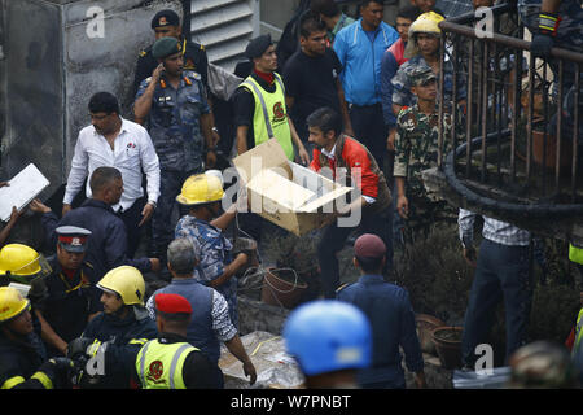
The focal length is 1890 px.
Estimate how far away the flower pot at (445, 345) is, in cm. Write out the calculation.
Edges: (447, 326), (447, 369)
Real size ~ 33.2 cm
Size in pixels = 369 - 326 = 43 px
Distance from the camera = focal length * real size / size in pixels = 1890 * 33.2 / 43 = 1459.3 cm
